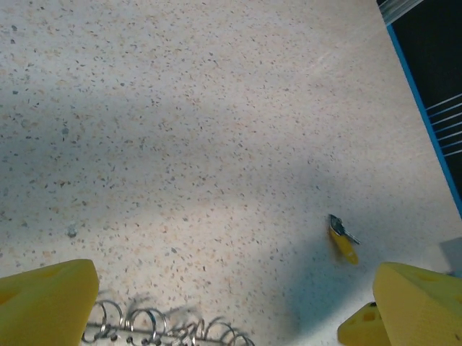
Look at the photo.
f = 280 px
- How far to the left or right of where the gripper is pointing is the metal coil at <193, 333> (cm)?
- left 3.0 cm
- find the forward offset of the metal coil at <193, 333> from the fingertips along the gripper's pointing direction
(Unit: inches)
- 2.4 in
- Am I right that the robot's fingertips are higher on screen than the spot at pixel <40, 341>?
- yes
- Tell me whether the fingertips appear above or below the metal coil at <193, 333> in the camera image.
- above
